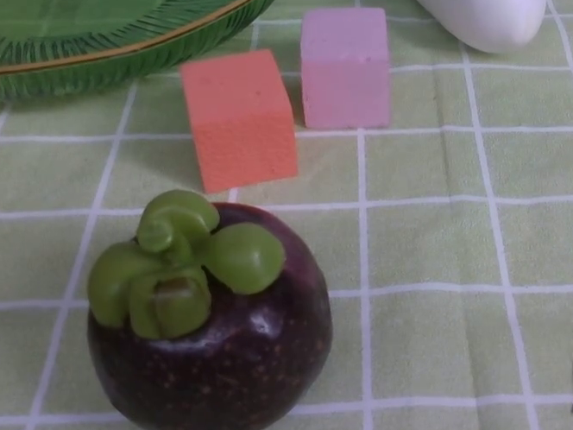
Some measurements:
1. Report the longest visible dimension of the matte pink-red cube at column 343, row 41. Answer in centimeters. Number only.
4.8
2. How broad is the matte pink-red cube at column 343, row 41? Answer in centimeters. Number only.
3.3
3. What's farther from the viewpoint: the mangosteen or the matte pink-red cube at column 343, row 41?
matte pink-red cube
